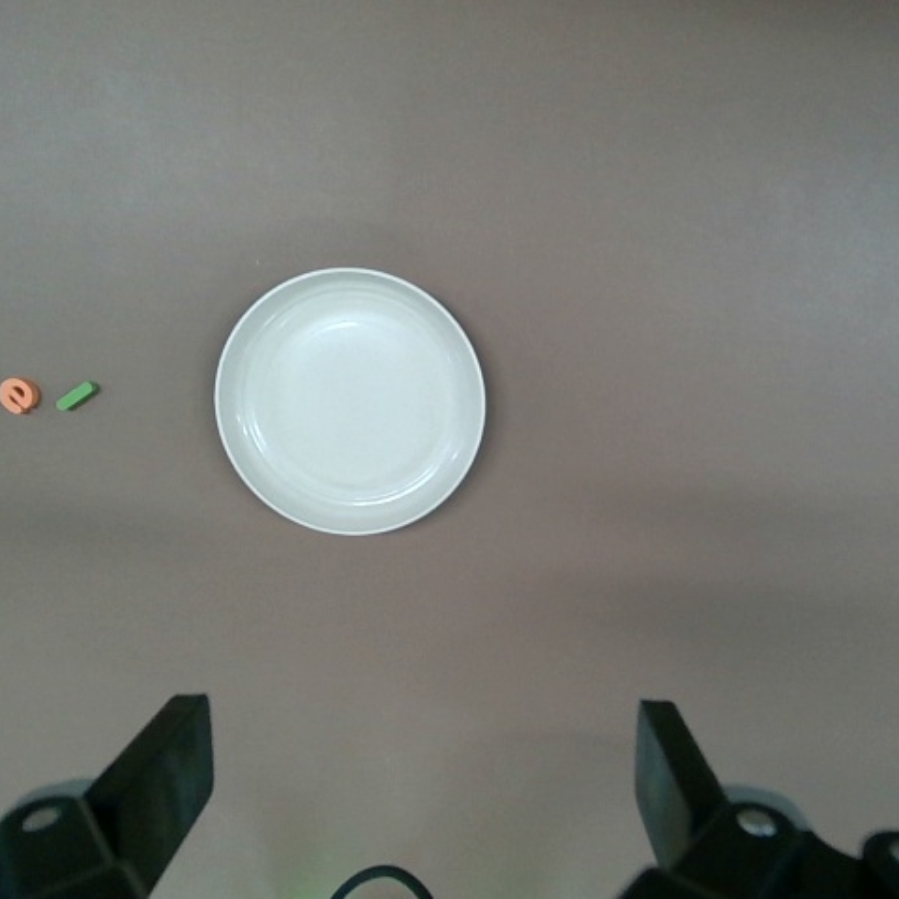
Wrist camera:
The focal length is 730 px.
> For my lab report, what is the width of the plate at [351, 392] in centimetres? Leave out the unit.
19.8
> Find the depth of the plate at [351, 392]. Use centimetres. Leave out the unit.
55.2
